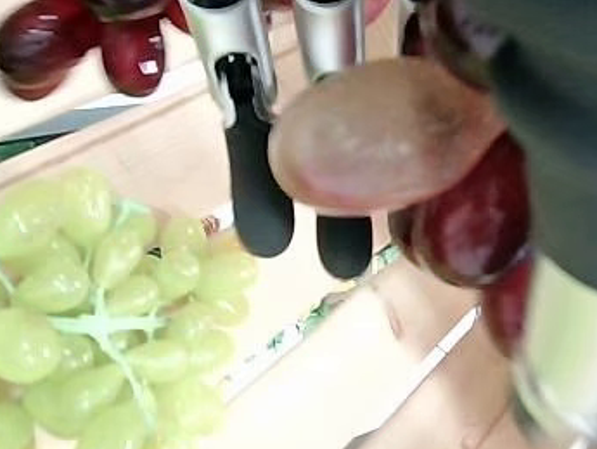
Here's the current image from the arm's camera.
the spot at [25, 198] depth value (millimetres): 184
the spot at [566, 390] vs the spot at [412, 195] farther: spot at [412, 195]
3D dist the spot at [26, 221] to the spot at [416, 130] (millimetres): 129
